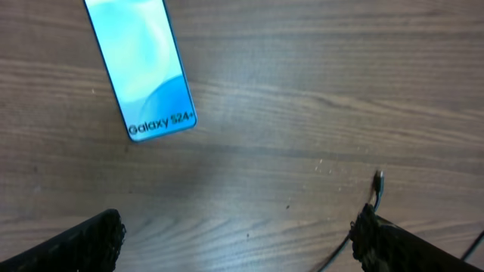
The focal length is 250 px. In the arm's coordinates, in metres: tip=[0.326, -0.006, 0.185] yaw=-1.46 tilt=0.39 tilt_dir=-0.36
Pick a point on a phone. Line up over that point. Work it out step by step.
Phone: at (130, 22)
Spot straight below the gripper: (211, 146)
Offset right in the picture ≈ -0.080 m
Offset up in the picture ≈ 0.128 m
Picture right, in the arm's axes = (cos(yaw), sin(yaw)) = (cos(-1.46), sin(-1.46)) = (0.111, -0.994)
Picture up, in the arm's axes = (-sin(yaw), cos(yaw)) = (0.994, 0.111)
Move = offset right × picture right + offset up × picture up = -0.080 × (0.111, -0.994) + 0.128 × (0.994, 0.111) = (0.118, 0.094) m
Target = tip + move = (0.326, -0.006) + (0.118, 0.094) = (0.444, 0.088) m
Length of the move = √(0.118² + 0.094²) = 0.151 m
Lined up before moving (within 0.02 m)? 0.151 ≥ 0.02, so no
